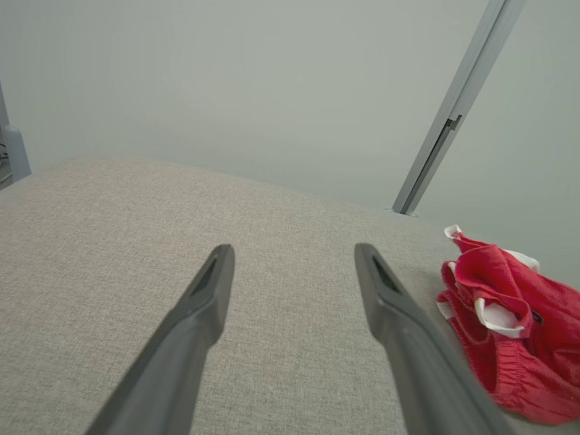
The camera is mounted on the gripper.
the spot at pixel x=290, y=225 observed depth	14.6 inches
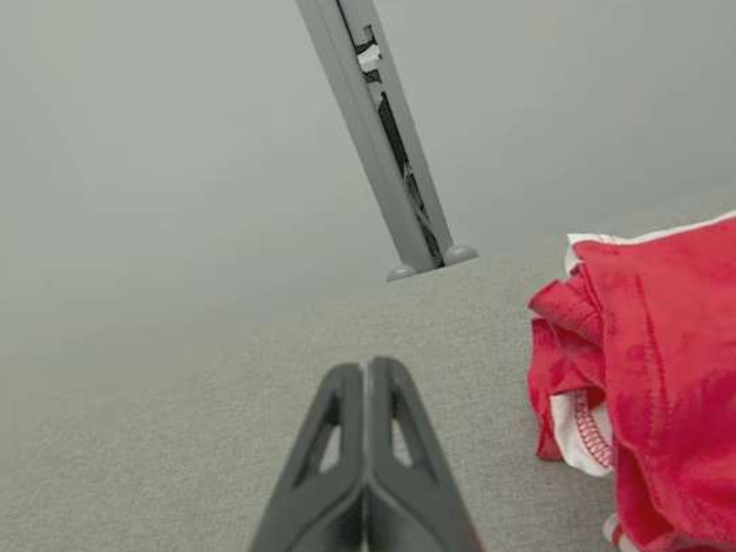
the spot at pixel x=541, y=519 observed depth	10.2 inches
